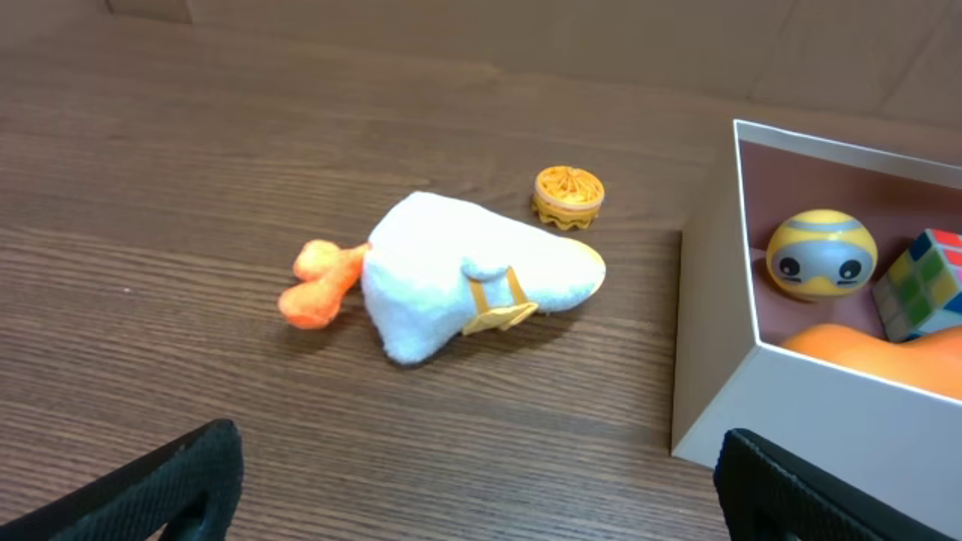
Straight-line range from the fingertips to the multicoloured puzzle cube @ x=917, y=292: 33.2 cm.
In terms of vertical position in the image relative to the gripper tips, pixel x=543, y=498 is further down.
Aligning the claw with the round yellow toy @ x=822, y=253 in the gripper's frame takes 20.5 cm right and 4.6 cm down.
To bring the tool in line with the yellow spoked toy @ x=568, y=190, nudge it right.
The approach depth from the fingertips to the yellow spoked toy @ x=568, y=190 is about 27.9 cm.
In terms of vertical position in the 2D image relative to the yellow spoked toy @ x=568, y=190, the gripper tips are further down.
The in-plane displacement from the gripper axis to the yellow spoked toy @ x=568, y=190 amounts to 6.3 cm right and 3.2 cm down.
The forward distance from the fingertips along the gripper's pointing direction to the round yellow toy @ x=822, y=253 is 19.6 cm.
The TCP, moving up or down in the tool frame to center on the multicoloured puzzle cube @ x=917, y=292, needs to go 6.8 cm down.
